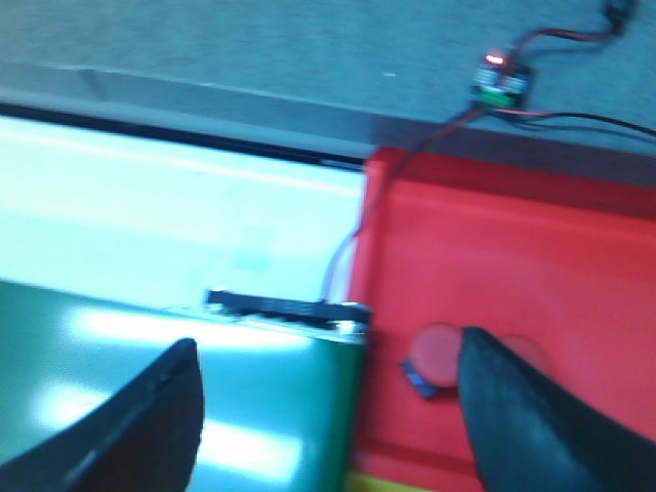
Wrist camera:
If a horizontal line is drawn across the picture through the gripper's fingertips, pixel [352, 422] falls below it.
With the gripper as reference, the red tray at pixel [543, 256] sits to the right.
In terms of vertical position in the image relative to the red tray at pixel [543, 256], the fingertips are further down.
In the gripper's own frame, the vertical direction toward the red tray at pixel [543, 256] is down.
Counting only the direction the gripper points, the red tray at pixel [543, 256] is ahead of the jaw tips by 0.275 metres.
